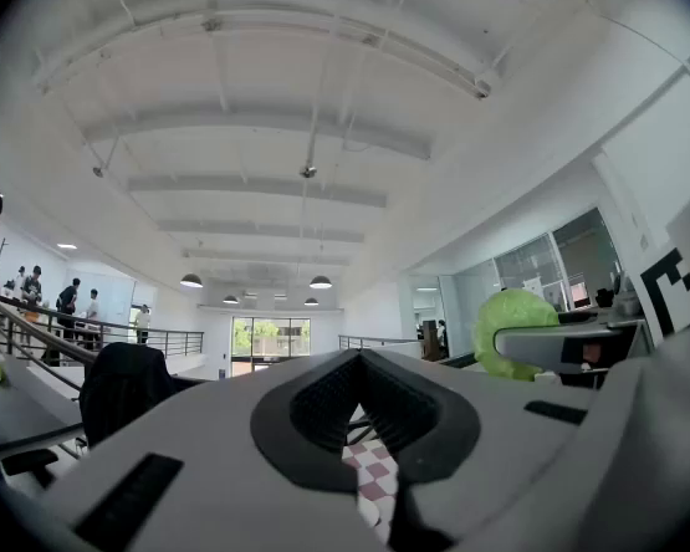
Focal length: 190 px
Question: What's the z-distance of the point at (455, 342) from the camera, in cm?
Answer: Around 380.2 cm.

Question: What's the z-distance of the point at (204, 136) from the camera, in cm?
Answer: Around 177.9 cm.

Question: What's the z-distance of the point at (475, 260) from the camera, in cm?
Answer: Around 354.6 cm.

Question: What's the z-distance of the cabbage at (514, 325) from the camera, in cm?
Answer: Around 13.9 cm.

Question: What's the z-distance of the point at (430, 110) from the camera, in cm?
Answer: Around 169.6 cm.

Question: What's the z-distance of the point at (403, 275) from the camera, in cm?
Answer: Around 379.5 cm.

